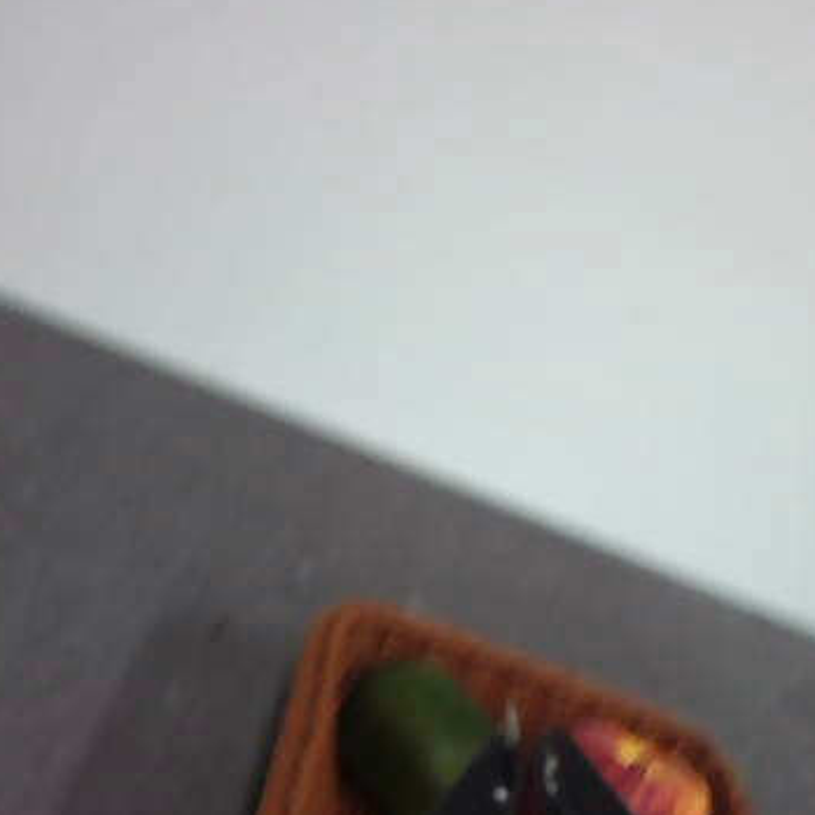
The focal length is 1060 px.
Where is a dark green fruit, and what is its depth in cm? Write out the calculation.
Location: (414, 739)
Endpoints: (351, 789), (454, 681)
Size in the image = √((454 - 351)² + (789 - 681)²) = 149 px
Physical size ≈ 5.8 cm
Depth = focal length · physical size / size in the image = 1060 · 5.8 / 149 = 41.3 cm
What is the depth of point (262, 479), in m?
0.645
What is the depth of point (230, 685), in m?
0.467
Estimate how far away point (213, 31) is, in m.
0.631
